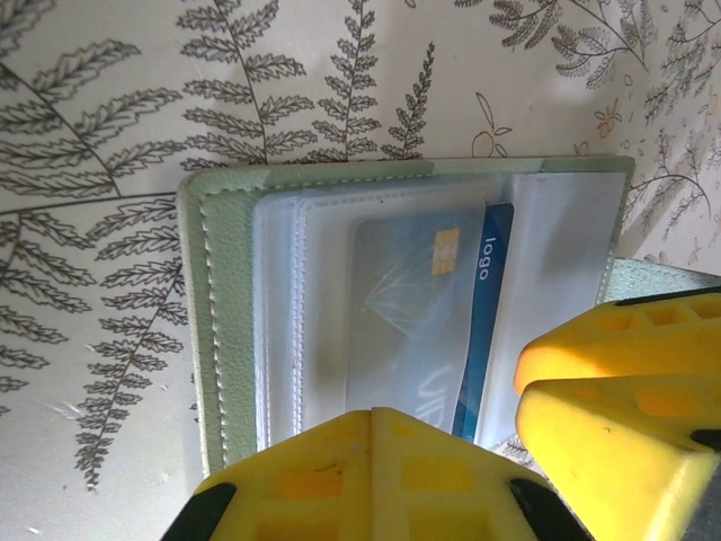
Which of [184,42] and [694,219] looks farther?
[694,219]

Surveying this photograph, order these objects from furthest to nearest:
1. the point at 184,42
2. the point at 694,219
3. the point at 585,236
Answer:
the point at 694,219 → the point at 585,236 → the point at 184,42

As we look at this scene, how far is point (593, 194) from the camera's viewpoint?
15.4 cm

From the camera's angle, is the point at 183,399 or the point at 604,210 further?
the point at 604,210

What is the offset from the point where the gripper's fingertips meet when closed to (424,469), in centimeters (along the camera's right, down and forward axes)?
(0.8, -0.2, -2.2)

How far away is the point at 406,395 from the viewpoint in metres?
0.12

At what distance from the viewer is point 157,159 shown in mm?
70

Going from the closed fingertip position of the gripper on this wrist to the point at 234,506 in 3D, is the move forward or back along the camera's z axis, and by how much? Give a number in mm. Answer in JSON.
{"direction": "back", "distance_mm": 35}

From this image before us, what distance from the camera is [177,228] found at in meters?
0.07

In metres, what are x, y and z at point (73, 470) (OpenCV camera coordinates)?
(-0.052, 0.035, 0.077)

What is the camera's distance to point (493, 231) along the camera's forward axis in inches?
4.83

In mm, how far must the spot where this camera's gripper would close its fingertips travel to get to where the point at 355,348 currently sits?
20

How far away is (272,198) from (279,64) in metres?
0.02

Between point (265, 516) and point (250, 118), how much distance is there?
0.06 m

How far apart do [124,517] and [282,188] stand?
0.236 ft

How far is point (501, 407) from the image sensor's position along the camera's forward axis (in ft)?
0.52

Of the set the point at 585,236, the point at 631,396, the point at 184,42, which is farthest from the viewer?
the point at 585,236

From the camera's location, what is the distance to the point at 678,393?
8.8 centimetres

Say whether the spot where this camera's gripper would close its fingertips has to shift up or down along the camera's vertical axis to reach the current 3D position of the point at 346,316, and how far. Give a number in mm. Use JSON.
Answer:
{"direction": "up", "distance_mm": 24}

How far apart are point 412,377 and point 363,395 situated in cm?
1.6

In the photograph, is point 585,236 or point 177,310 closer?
point 177,310

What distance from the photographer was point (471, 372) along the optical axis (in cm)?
13.7

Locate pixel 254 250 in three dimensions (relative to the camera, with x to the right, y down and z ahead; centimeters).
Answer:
(-2.1, -0.4, 8.4)

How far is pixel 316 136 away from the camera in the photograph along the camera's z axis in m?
0.09

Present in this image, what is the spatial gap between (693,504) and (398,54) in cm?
10.1

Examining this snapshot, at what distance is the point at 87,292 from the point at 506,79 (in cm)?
10.6

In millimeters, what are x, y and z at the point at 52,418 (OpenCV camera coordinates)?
(-52, 25, 72)
